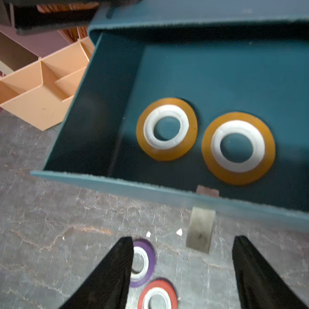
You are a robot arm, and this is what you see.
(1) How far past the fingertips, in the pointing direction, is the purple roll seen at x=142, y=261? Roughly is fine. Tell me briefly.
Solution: Around 10 cm forward.
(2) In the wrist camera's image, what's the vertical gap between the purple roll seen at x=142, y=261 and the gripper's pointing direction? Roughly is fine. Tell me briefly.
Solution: Around 17 cm down, I think.
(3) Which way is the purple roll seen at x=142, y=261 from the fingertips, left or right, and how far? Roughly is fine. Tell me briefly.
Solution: Should be 6 cm to the left.
